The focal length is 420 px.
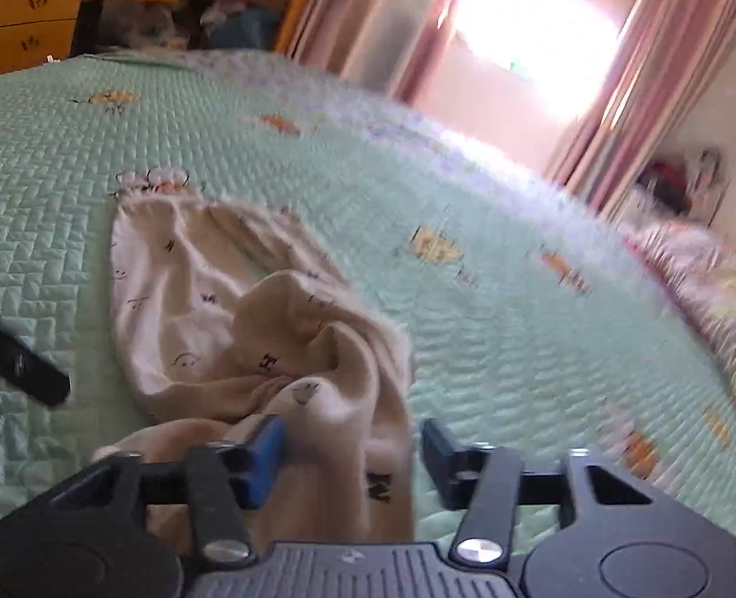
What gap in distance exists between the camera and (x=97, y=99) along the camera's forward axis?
0.560 metres

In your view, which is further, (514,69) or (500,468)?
(514,69)

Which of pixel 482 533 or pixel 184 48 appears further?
pixel 184 48

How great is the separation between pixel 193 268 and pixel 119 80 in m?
0.660

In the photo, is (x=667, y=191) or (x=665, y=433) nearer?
(x=665, y=433)

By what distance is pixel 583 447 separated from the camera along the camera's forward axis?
359 mm

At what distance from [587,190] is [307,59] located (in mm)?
1745

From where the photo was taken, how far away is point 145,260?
314 mm

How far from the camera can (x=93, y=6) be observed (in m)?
1.235

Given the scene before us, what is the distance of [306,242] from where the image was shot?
1.433 feet

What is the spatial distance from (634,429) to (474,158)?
1.005 metres

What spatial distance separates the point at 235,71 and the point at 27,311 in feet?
3.504

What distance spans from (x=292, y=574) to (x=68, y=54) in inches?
74.04

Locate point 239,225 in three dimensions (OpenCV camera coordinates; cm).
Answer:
(-12.2, -7.1, 39.6)

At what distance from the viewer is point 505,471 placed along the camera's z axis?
0.081 metres

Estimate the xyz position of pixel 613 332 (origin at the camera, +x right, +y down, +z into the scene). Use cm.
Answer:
(39.6, 4.9, 61.4)

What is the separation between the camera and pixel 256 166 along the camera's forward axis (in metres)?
0.557

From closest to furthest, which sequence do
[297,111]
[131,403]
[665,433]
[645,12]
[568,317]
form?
[131,403] → [665,433] → [568,317] → [297,111] → [645,12]

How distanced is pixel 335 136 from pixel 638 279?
2.831 ft

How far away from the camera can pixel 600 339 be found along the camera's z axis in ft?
1.861

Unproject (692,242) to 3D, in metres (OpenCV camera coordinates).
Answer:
(1.106, -0.208, 1.155)

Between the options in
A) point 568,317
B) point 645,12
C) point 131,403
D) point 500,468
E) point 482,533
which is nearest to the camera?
point 482,533

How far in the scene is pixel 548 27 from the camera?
6.916ft
